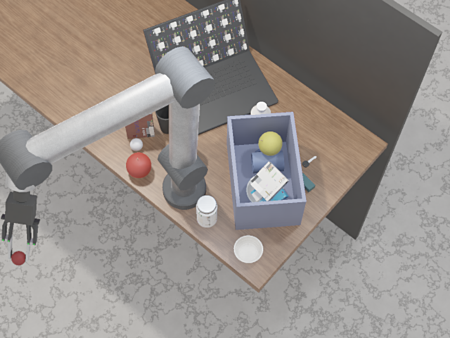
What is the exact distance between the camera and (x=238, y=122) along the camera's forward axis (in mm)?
2472

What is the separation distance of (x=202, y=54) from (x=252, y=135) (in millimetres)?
349

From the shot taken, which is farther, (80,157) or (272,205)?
(80,157)

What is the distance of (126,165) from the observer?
251.1 centimetres

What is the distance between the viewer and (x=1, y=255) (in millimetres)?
3345

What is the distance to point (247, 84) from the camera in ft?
8.849

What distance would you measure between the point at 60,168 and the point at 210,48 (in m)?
1.140

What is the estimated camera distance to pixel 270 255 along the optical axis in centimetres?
243.5

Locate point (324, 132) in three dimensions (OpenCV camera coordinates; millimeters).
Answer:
(322, -120, 2632)

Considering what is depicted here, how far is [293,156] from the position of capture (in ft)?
8.059

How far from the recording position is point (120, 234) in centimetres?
339.5

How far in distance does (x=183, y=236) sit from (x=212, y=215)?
1.014m

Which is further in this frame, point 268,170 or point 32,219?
point 268,170

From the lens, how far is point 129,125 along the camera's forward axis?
2538 mm

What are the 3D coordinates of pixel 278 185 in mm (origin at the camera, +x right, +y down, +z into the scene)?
(156, 49, 2396)

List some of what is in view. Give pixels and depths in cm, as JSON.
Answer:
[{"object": "ball", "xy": [136, 144], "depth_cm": 256.0}]

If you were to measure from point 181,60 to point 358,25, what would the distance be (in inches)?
25.30

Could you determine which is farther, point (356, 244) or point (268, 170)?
point (356, 244)
